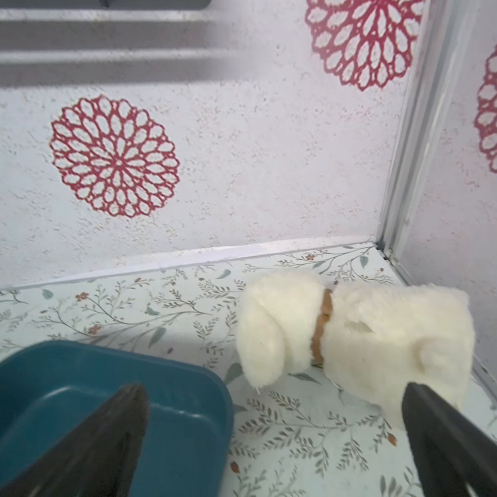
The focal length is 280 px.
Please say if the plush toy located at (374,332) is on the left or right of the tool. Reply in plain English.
Horizontally, the plush toy located at (374,332) is offset from the gripper to the right.

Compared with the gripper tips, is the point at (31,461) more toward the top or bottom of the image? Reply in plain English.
The point at (31,461) is nearer the bottom of the image than the gripper tips.

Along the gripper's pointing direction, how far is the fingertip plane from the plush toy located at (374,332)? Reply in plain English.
For the fingertips to be even with the plush toy located at (374,332), the arm must advance 4.6 inches.

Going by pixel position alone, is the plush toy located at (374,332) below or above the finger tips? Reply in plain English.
In the picture, the plush toy located at (374,332) is above the finger tips.

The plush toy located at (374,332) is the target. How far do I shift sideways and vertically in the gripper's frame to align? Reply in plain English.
The alignment correction needed for the plush toy located at (374,332) in the end effector's frame is 3.2 inches right and 3.1 inches down.

